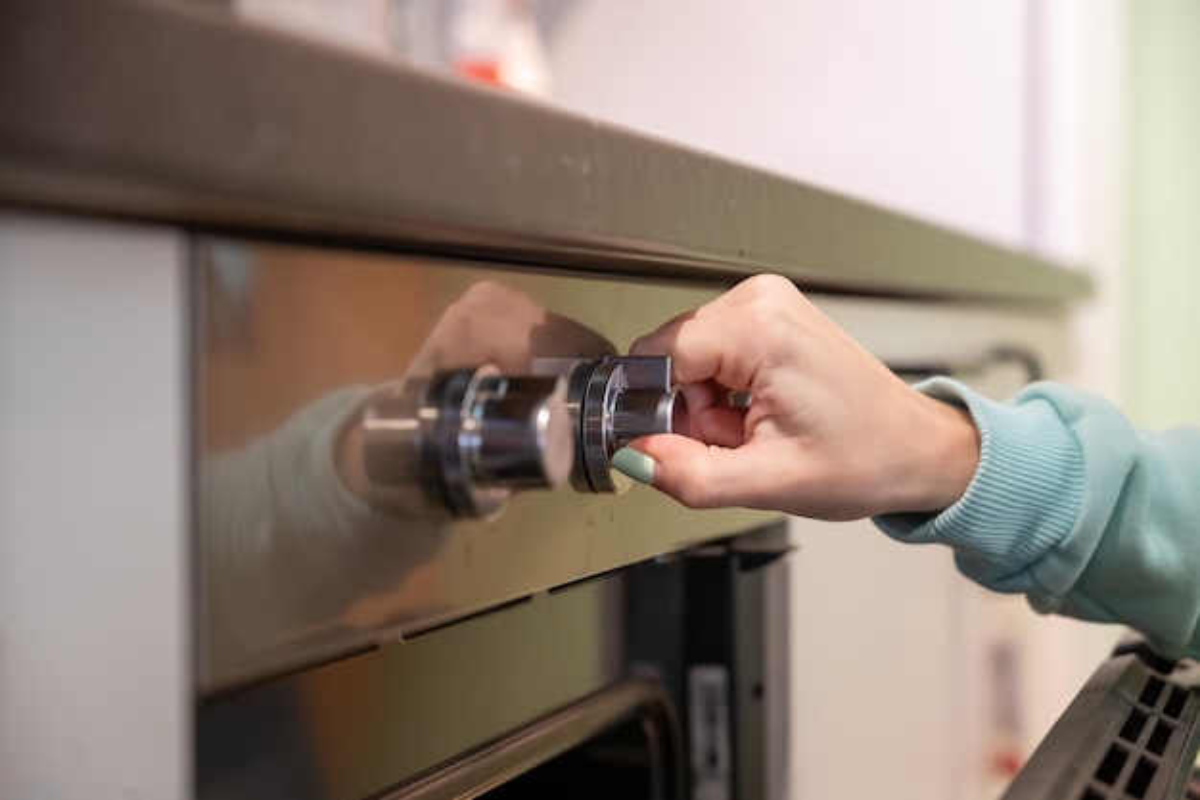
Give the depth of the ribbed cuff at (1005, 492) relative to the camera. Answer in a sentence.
The depth of the ribbed cuff at (1005, 492) is 0.98 m.
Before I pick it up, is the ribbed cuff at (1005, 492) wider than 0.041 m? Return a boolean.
true
